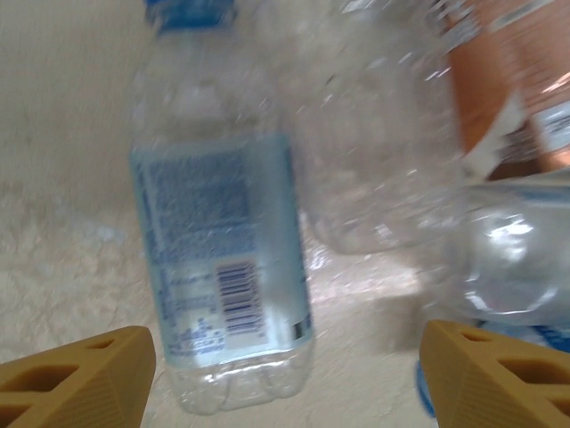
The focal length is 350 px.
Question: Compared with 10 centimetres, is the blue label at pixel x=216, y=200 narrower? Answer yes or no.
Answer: Yes

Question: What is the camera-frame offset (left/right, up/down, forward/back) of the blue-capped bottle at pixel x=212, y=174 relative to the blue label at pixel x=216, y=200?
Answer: 0.1 centimetres to the left; 0.8 centimetres up; 0.1 centimetres back

